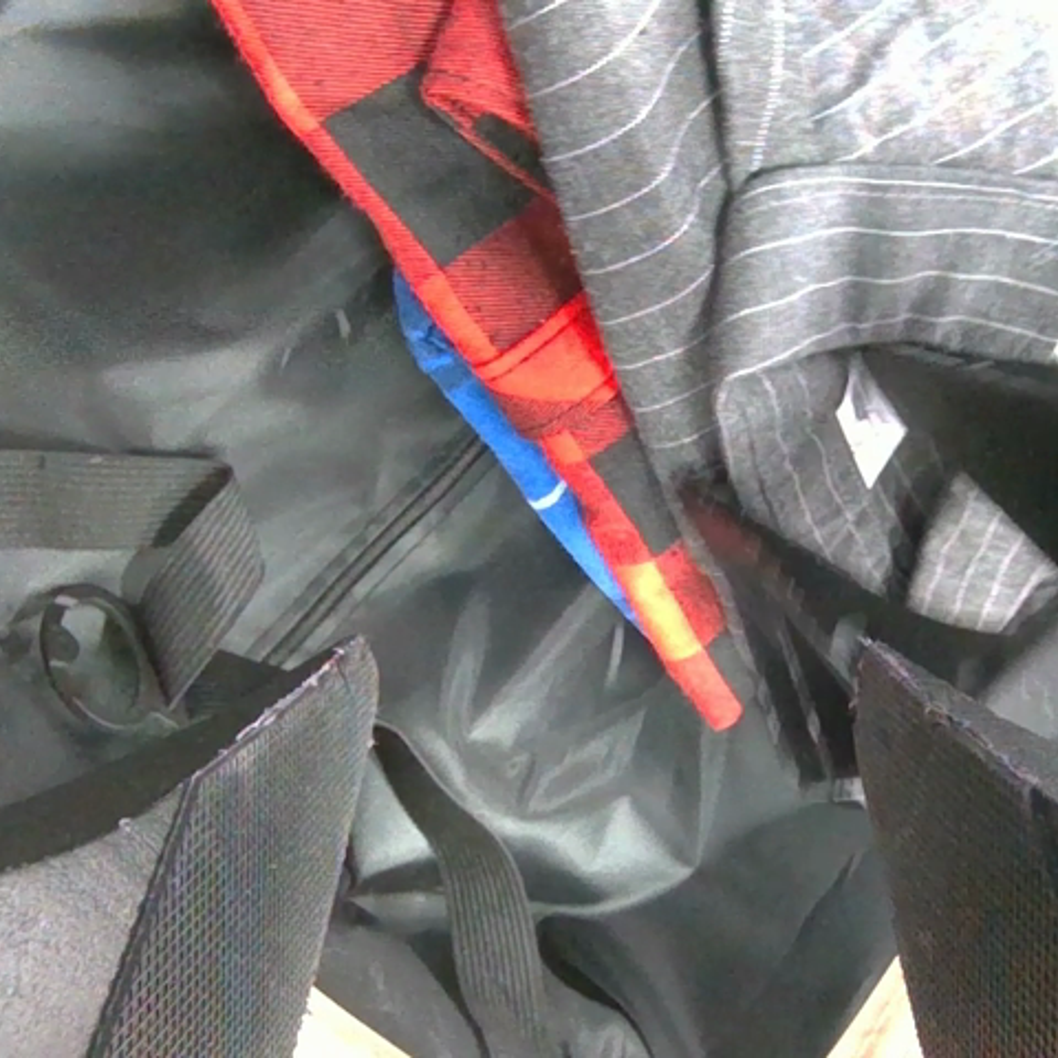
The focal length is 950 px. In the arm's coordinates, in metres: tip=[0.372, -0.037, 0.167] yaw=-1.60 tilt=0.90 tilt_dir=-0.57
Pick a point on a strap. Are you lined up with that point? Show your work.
Strap: at (490, 913)
Where the gripper would land, going straight down: (326, 536)
Gap right in the picture ≈ 0.030 m
Gap up in the picture ≈ -0.105 m
Picture right, in the arm's axes = (cos(yaw), sin(yaw)) = (cos(-1.60), sin(-1.60)) = (-0.029, -1.000)
Picture up, in the arm's axes = (-sin(yaw), cos(yaw)) = (1.000, -0.029)
Move = gap right * picture right + gap up * picture up = 0.030 * (-0.029, -1.000) + (-0.105) * (1.000, -0.029) = (-0.106, -0.027) m
New position = tip + move = (0.372, -0.037) + (-0.106, -0.027) = (0.266, -0.064) m
Distance to move = sqrt((-0.106)^2 + (-0.027)^2) = 0.109 m
Lined up (within 0.02 m)? 0.109 >= 0.02, so no
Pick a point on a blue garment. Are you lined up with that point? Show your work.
Blue garment: at (523, 461)
Where the gripper would land, going straight down: (326, 536)
Gap right in the picture ≈ 0.038 m
Gap up in the picture ≈ 0.023 m
Picture right, in the arm's axes = (cos(yaw), sin(yaw)) = (cos(-1.60), sin(-1.60)) = (-0.029, -1.000)
Picture up, in the arm's axes = (-sin(yaw), cos(yaw)) = (1.000, -0.029)
Move = gap right * picture right + gap up * picture up = 0.038 * (-0.029, -1.000) + 0.023 * (1.000, -0.029) = (0.022, -0.039) m
New position = tip + move = (0.372, -0.037) + (0.022, -0.039) = (0.394, -0.076) m
Distance to move = sqrt(0.022^2 + (-0.039)^2) = 0.045 m
Lined up (within 0.02 m)? 0.045 >= 0.02, so no
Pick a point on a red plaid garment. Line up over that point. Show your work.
Red plaid garment: at (371, 67)
Where the gripper would land, going straight down: (326, 536)
Gap right in the picture ≈ -0.008 m, after correcting for the viewing angle (in raw pixels, the point is right of the landing spot)
Gap up in the picture ≈ 0.109 m
Picture right, in the arm's axes = (cos(yaw), sin(yaw)) = (cos(-1.60), sin(-1.60)) = (-0.029, -1.000)
Picture up, in the arm's axes = (-sin(yaw), cos(yaw)) = (1.000, -0.029)
Move = gap right * picture right + gap up * picture up = -0.008 * (-0.029, -1.000) + 0.109 * (1.000, -0.029) = (0.109, 0.005) m
New position = tip + move = (0.372, -0.037) + (0.109, 0.005) = (0.481, -0.032) m
Distance to move = sqrt(0.109^2 + 0.005^2) = 0.109 m
Lined up already (within 0.02 m)? 0.109 >= 0.02, so no
